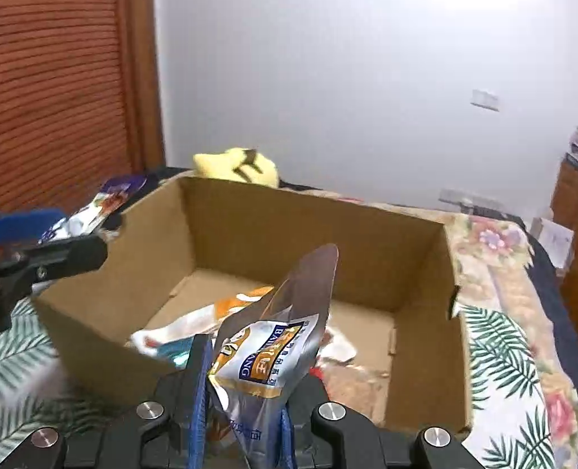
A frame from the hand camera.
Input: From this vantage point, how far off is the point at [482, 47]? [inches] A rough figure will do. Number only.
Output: 58
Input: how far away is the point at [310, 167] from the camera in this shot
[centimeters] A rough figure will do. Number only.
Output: 211
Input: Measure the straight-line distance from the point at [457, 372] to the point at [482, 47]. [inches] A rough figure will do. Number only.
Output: 77
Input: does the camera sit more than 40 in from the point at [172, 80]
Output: yes
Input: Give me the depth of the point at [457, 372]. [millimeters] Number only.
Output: 182
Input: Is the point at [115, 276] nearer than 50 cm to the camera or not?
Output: yes
